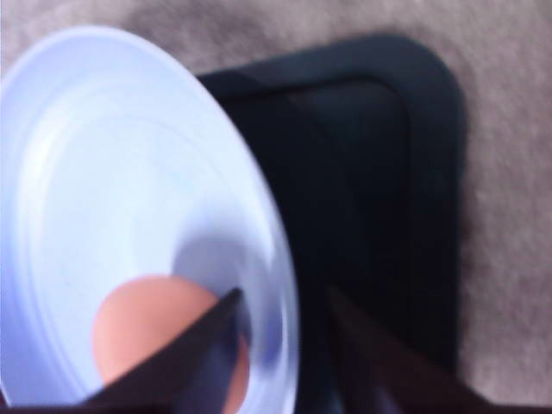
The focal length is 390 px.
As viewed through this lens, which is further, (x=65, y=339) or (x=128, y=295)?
(x=65, y=339)

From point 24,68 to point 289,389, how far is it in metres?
0.159

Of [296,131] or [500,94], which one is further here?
[296,131]

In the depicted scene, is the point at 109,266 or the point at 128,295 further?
the point at 109,266

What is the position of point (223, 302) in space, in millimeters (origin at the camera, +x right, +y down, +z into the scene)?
(-17, 27, 110)

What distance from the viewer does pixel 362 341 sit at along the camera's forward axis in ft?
0.289

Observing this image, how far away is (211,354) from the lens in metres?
0.085

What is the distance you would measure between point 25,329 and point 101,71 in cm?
15.4

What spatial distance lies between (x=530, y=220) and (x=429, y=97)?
0.127ft

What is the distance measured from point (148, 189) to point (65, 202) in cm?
6.6

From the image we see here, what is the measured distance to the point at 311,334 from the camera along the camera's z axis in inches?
5.07

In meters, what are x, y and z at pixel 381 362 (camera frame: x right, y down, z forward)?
(0.020, 0.032, 0.079)

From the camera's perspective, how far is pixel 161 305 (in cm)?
11.2

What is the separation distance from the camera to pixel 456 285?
0.102 m

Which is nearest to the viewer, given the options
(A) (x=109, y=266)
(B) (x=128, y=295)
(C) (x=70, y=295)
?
(B) (x=128, y=295)

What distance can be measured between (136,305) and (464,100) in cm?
10.6

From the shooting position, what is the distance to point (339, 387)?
0.347 feet

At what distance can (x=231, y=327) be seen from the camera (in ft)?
0.333

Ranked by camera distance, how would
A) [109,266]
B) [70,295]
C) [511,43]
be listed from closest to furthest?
[511,43] → [109,266] → [70,295]

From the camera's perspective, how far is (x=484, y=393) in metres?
0.105

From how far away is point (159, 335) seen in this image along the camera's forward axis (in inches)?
4.18

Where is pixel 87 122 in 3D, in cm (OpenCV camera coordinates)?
(-8.2, -3.5, 16.4)

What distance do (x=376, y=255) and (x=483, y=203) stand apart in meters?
0.032
